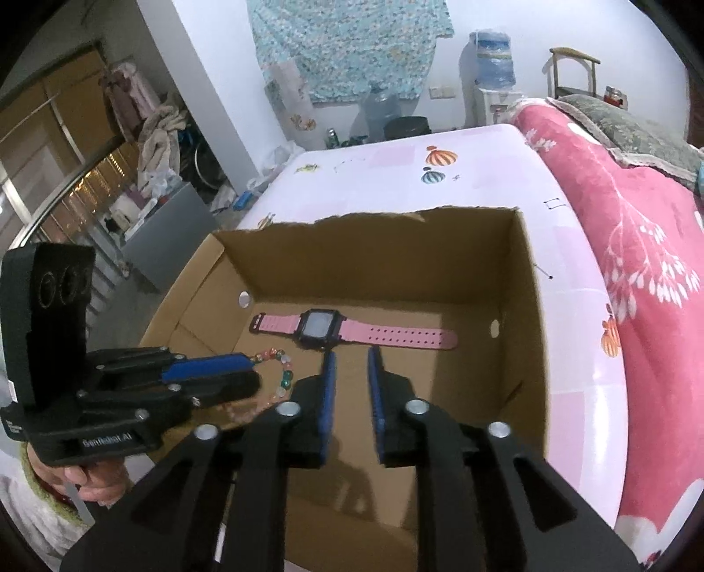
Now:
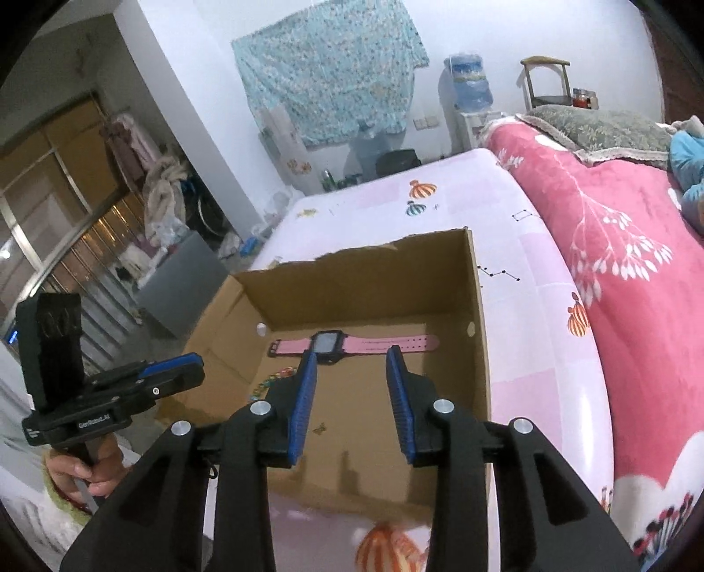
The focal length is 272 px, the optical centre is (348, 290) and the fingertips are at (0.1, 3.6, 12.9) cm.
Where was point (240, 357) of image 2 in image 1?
[217, 330]
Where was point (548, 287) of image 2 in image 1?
[582, 292]
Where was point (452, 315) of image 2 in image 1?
[474, 308]
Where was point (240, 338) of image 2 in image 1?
[219, 307]
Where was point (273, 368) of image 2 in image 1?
[254, 348]
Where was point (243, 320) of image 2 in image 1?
[223, 286]
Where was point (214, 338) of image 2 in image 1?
[190, 304]
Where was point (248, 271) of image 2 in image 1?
[233, 230]
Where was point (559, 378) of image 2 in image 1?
[587, 402]
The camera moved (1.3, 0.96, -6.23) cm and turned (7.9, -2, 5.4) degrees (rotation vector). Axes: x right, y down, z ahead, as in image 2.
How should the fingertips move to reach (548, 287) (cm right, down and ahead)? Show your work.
Match in image 1: (582, 292)
Lens distortion: too large to triangulate
Depth by eye ≈ 24.9 cm
Right of the camera ≈ 22.9 cm
Down from the camera ≈ -0.4 cm
From the fingertips = (right, down, depth) - fingertips = (22.9, -0.4, 24.9) - (0.1, 3.6, 12.9) = (22.8, -4.0, 12.0) cm
Would closing now pinch that exact spot? no
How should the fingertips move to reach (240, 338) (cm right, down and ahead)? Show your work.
Match in image 1: (219, 307)
Lens distortion: too large to triangulate
Depth by eye ≈ 34.6 cm
Right of the camera ≈ -14.8 cm
Down from the camera ≈ 6.5 cm
From the fingertips = (right, down, depth) - fingertips = (-14.8, 6.5, 34.6) - (0.1, 3.6, 12.9) = (-14.9, 2.9, 21.7) cm
Would closing now pinch that exact spot? no
